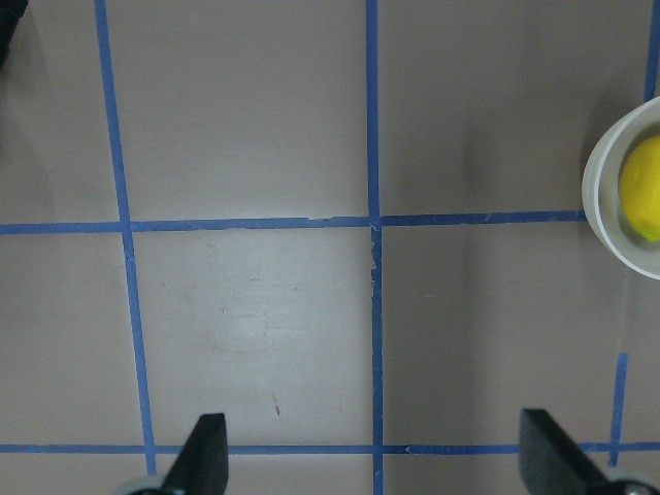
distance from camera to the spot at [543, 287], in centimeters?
45.3 cm

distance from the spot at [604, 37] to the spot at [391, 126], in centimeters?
19.5 cm

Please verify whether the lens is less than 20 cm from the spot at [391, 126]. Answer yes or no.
no

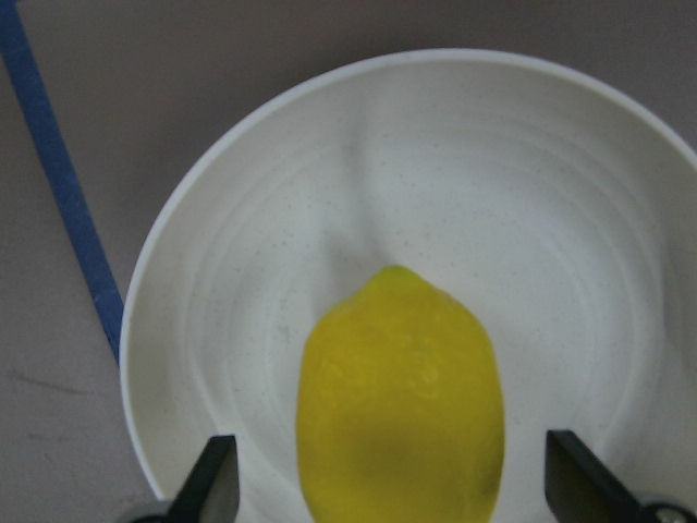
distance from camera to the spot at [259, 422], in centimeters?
18.5 cm

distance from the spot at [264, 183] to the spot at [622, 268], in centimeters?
12.1 cm

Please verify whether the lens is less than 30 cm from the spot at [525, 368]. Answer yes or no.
yes

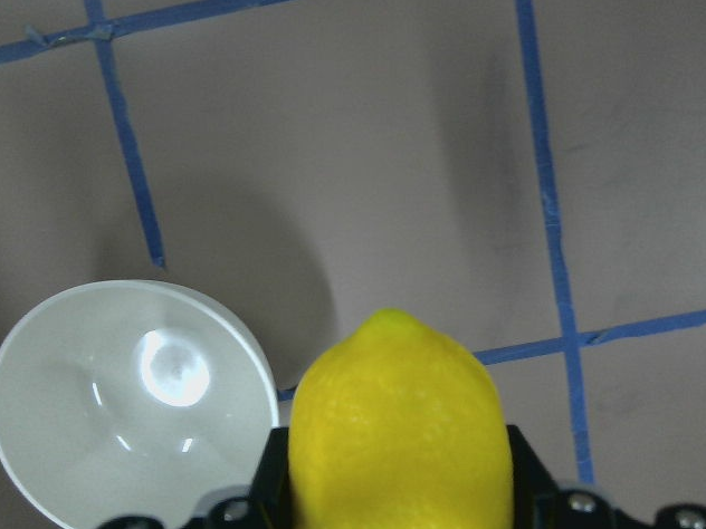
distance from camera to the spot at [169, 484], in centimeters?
32.3 cm

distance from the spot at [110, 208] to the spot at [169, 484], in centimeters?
17.5 cm

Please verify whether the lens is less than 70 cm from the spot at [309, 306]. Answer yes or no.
yes

